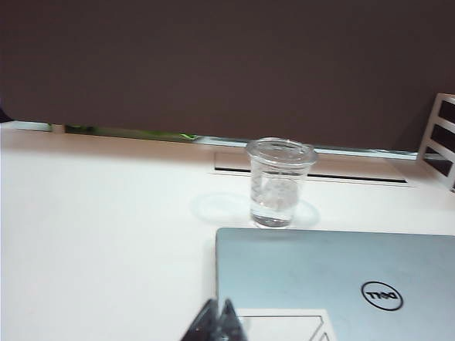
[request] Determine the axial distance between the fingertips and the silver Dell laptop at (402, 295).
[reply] 18.4 cm
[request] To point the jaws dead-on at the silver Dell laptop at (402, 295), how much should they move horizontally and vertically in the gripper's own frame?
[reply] right by 15.5 cm / down by 19.7 cm
